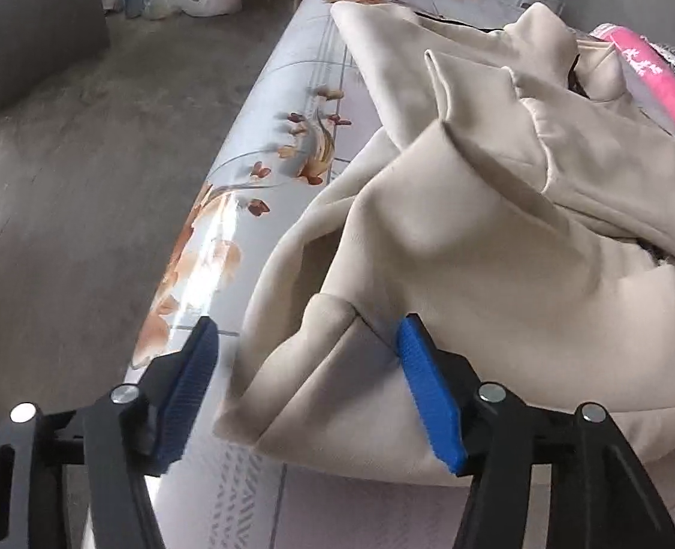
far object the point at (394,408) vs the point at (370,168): the point at (370,168)
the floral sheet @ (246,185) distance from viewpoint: 6.8 in
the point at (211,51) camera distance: 39.9 in
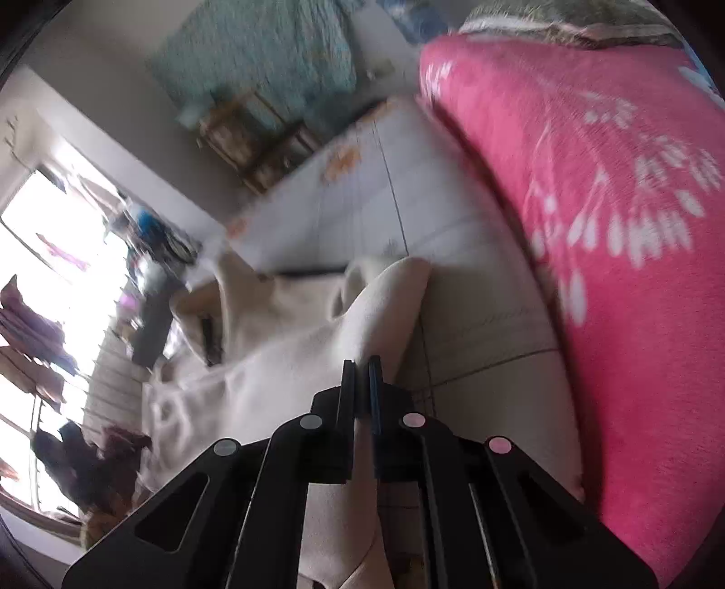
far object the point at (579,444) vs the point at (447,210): the point at (447,210)
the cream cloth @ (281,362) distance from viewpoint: 7.3 in
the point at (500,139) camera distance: 7.0 in
